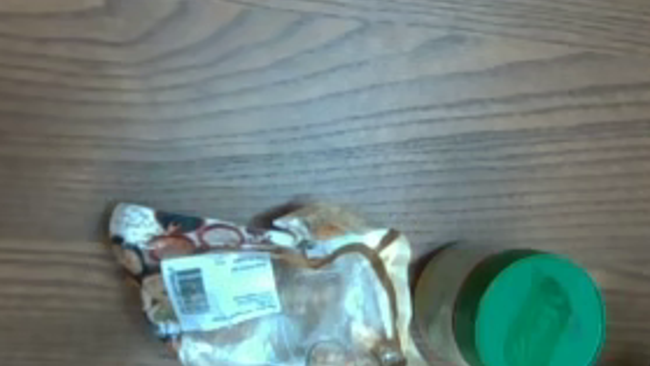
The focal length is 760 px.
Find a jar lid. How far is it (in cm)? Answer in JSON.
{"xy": [527, 306], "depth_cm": 34.1}
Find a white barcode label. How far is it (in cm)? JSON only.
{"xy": [217, 283], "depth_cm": 34.6}
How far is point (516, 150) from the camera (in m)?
0.422
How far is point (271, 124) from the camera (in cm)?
38.8
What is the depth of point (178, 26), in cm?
37.3
